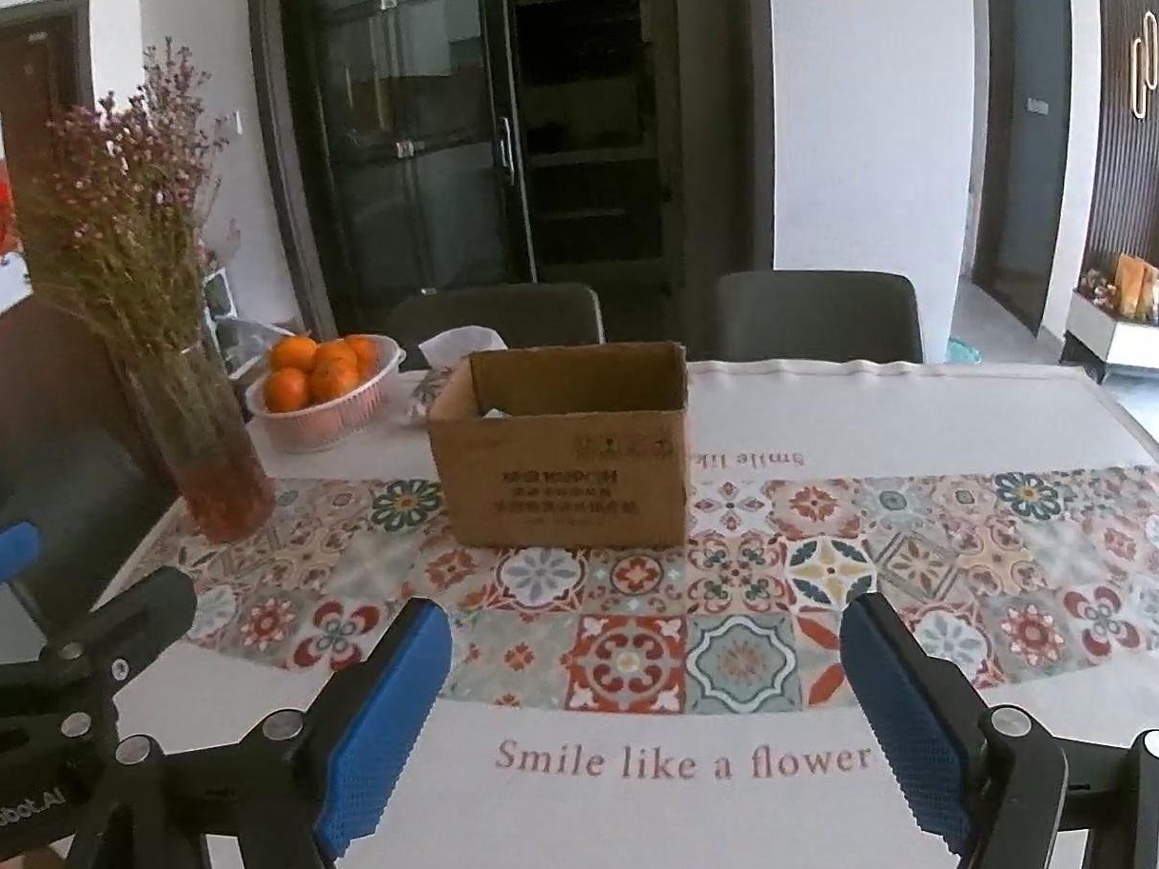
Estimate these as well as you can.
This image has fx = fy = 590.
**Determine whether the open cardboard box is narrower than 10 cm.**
No

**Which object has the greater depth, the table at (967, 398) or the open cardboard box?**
The table

